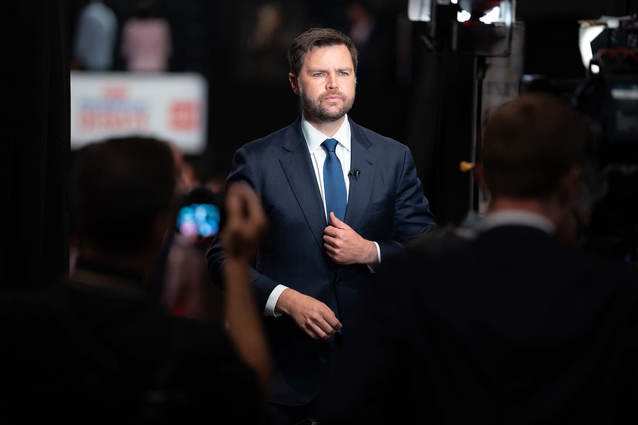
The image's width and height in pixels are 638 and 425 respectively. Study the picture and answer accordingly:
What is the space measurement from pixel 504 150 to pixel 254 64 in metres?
11.9

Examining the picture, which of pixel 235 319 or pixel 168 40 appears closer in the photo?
pixel 235 319

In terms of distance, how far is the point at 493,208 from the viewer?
8.74 ft

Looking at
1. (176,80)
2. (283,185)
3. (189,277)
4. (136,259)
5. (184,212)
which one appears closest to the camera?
(136,259)

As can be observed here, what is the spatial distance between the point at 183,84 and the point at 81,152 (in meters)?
11.4

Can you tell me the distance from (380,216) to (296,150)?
36 cm

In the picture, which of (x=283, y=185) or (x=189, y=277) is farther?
(x=189, y=277)

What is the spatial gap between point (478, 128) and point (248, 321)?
3.53 ft

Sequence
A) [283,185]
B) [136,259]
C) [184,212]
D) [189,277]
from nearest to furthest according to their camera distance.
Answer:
1. [136,259]
2. [184,212]
3. [283,185]
4. [189,277]

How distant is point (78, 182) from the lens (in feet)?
8.34

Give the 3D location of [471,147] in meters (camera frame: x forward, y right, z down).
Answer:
(9.67, 0.98, -0.42)

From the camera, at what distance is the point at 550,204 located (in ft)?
8.59

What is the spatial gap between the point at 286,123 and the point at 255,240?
10571 millimetres

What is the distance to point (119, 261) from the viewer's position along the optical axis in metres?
2.53

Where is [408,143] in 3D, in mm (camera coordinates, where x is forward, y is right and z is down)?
(11547, 690, -530)

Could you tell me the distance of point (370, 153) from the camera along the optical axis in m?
5.07

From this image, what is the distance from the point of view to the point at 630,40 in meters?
3.94

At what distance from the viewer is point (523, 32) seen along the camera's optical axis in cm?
1102

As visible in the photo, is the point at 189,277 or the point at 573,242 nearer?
the point at 573,242

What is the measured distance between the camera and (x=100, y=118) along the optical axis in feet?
46.2

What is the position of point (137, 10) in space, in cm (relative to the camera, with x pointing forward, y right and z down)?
(1487, -179, -199)

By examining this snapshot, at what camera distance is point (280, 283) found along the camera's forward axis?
4.82m

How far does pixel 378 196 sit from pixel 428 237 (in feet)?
7.03
